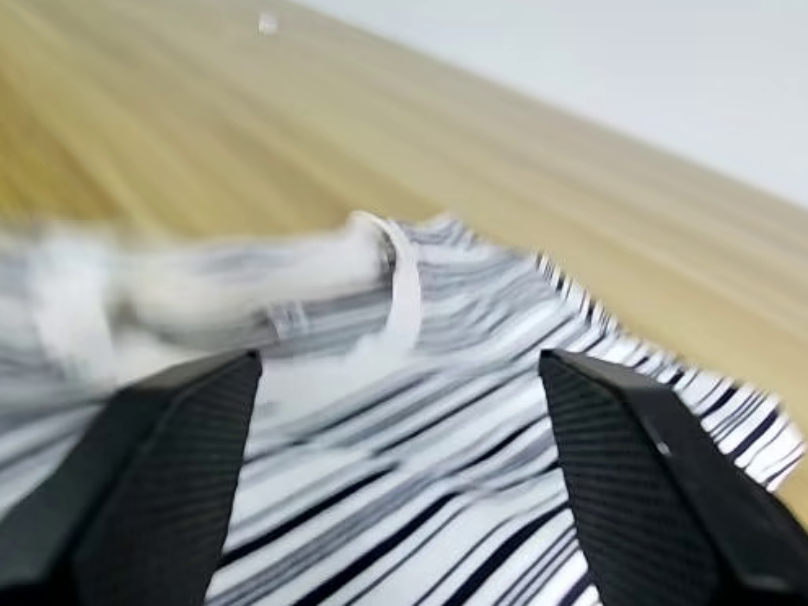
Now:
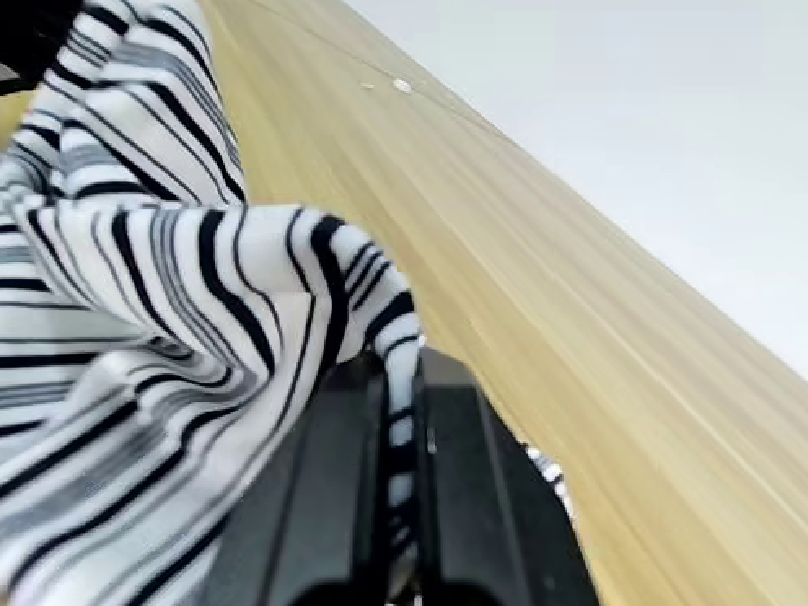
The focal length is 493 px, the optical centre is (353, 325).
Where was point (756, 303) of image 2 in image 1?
[698, 108]
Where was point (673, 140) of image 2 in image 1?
out of view
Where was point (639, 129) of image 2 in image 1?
out of view
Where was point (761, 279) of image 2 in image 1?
[696, 81]
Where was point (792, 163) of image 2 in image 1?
out of view
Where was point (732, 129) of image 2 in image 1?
out of view
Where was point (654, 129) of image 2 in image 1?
out of view
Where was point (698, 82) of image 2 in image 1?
out of view
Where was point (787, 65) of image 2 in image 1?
out of view
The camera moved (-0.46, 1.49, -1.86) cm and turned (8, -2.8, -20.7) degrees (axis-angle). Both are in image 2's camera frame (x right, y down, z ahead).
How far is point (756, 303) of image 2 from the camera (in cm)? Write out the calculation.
In image 1: (698, 108)
Lens distortion: small
With the camera's turn undone = (698, 108) rotated by (-8, 2.8, 20.7) degrees = (766, 316)
Disparity in y = 316 - 303 = 13 px
Pixels from centre = 316 - 325 = -9 px
Depth = (focal length * move down - pixels from centre * move ahead) / disparity = (493 * 1.49 - (-9) * (-1.86)) / 13 = (734.57 - 16.74) / 13 = 717.83 / 13 = 55.2 cm
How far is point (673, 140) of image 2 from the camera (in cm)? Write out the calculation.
In image 1: out of view, so can't triangulate
Estimated depth ≈ 61.0 cm
